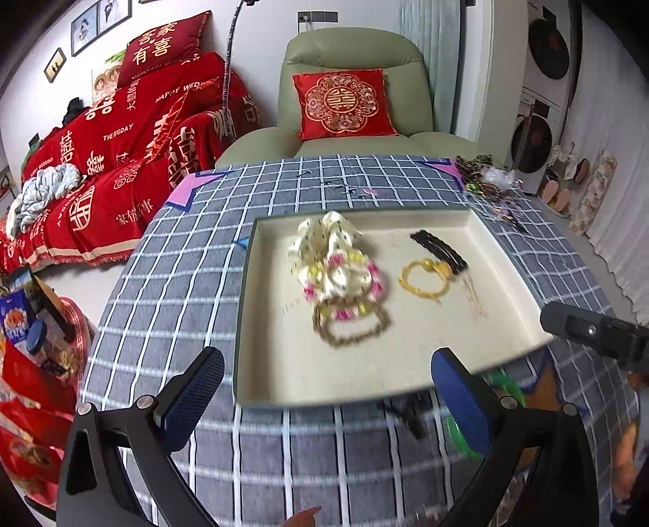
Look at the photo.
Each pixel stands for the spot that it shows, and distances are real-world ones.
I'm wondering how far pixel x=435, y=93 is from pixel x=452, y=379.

Around 142.9 centimetres, point to point.

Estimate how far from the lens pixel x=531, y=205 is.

Looks like 38.7 centimetres.

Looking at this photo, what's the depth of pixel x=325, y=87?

85.4 centimetres.

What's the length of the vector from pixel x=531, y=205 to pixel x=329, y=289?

Somewhere around 49.1 centimetres.

